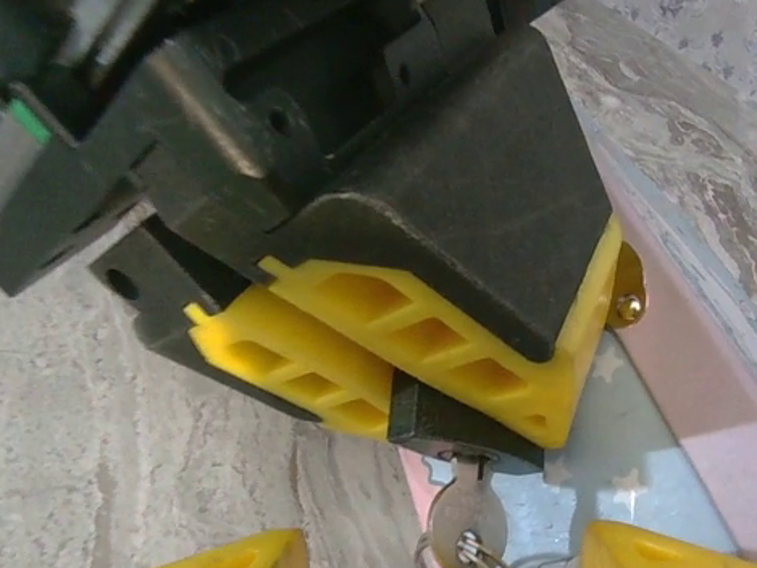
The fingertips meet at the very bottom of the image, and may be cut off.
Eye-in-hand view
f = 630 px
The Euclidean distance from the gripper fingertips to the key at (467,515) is 17 millimetres.
